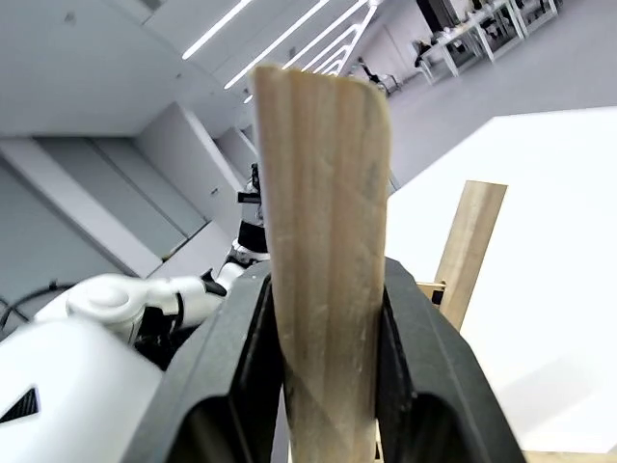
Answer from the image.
Camera-to-pixel x=507, y=247 range in m? around 0.408 m
From the camera's point of view, which is nearer: pixel x=528, y=176 or pixel x=553, y=190? pixel x=553, y=190
What's the depth to pixel x=542, y=223 in m? around 0.397 m
Tell me which of pixel x=316, y=353 and pixel x=575, y=277 is more distant from the lens. pixel x=575, y=277
